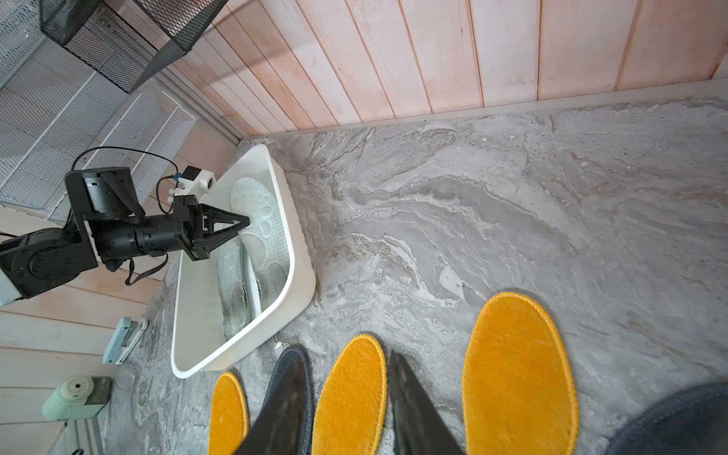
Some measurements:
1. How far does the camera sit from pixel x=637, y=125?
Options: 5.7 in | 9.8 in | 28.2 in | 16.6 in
9.8 in
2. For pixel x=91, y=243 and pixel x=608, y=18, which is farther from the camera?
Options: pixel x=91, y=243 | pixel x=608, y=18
pixel x=91, y=243
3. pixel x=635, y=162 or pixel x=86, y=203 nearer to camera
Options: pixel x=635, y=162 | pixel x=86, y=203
pixel x=635, y=162
